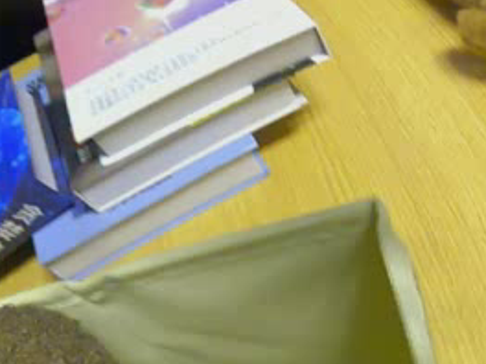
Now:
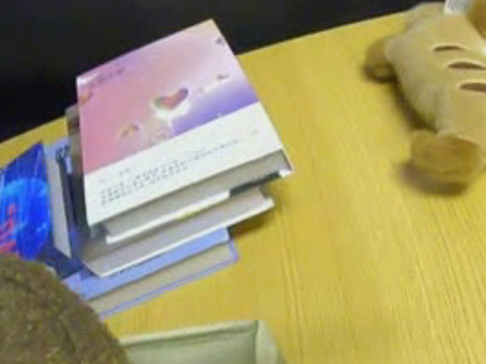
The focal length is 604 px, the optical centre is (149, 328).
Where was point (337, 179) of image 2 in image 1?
[373, 73]
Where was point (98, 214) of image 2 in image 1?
[88, 128]
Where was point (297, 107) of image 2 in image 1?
[310, 5]
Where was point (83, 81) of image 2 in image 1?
[52, 1]
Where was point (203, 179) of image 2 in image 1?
[217, 70]
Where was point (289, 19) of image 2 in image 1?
out of view
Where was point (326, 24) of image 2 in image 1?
out of view
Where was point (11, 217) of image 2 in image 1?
out of view
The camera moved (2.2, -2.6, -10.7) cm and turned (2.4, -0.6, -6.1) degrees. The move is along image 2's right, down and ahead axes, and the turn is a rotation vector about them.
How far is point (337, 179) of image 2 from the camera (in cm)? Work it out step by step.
In image 1: (373, 73)
Lens distortion: too large to triangulate
Depth by eye ≈ 49.7 cm
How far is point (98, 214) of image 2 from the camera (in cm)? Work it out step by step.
In image 1: (88, 128)
Lens distortion: too large to triangulate
Depth by eye ≈ 44.4 cm
